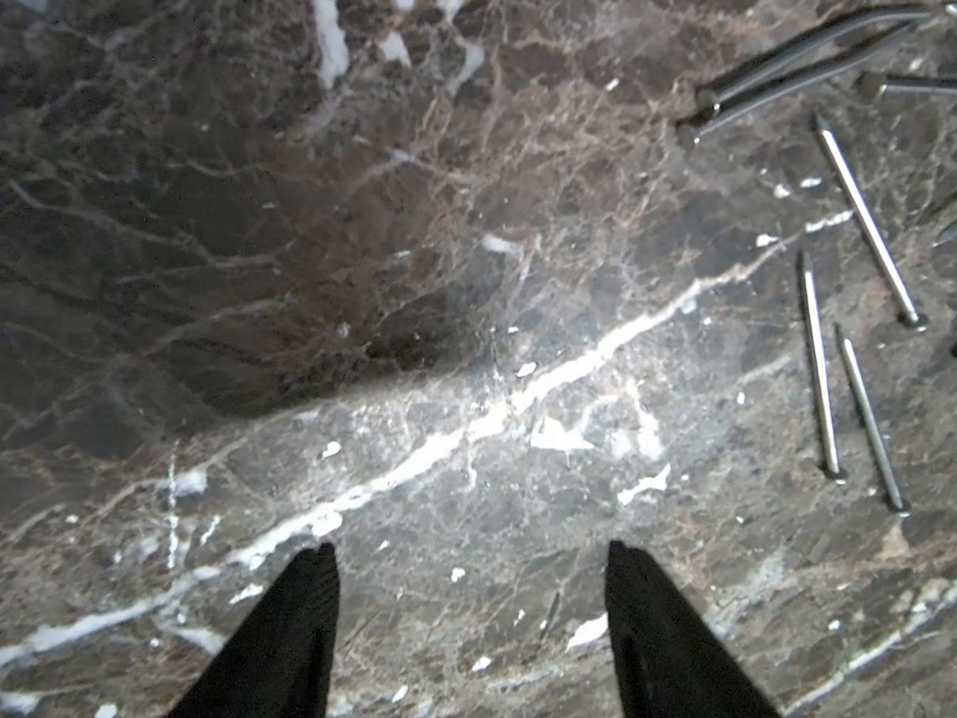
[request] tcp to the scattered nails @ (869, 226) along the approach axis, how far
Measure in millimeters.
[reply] 75 mm
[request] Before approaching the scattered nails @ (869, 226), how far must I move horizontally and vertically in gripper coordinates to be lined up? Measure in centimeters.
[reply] 11.5 cm right, 3.7 cm up
